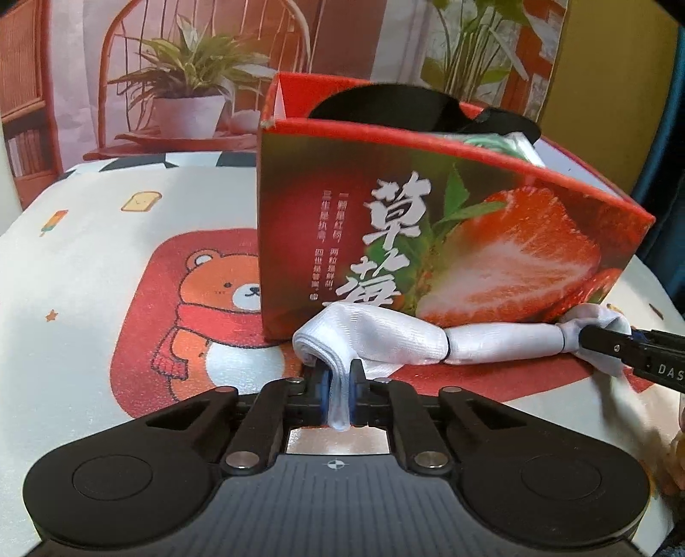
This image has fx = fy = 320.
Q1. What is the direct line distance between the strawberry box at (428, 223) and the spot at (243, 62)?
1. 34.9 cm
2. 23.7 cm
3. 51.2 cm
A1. 3.

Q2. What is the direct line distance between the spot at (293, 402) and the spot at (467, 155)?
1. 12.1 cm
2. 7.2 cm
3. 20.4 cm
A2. 1.

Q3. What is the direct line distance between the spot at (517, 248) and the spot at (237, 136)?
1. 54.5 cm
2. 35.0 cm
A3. 1.

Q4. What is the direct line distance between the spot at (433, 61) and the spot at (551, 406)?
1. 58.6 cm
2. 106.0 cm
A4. 1.

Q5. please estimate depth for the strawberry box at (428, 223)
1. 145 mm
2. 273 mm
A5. 1.

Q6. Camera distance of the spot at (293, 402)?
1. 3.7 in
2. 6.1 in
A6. 1.

